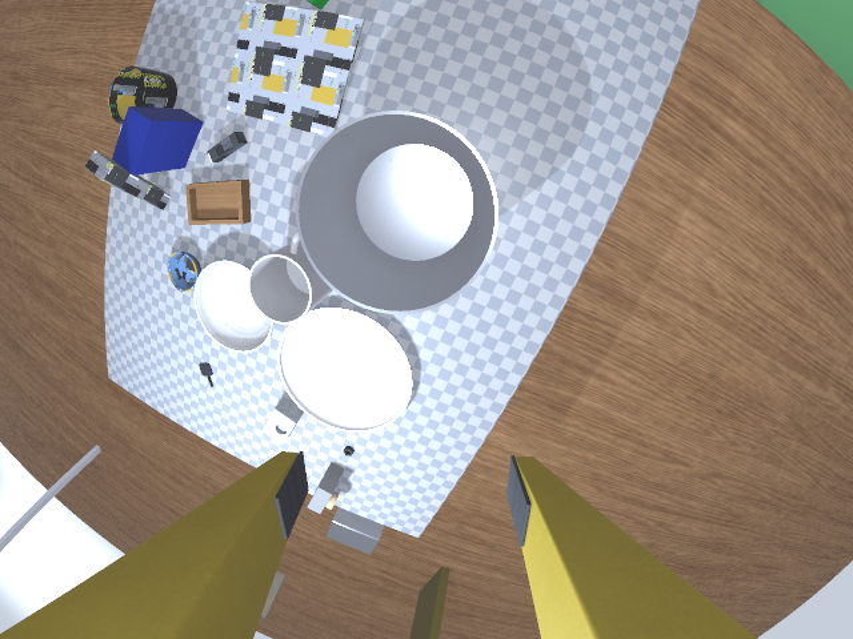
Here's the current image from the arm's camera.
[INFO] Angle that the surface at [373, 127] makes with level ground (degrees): 79
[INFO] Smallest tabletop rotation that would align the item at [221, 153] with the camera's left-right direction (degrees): 23
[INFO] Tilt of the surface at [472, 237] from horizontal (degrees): 76
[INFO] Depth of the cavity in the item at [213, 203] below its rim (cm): 1.5
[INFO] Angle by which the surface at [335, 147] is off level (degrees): 80
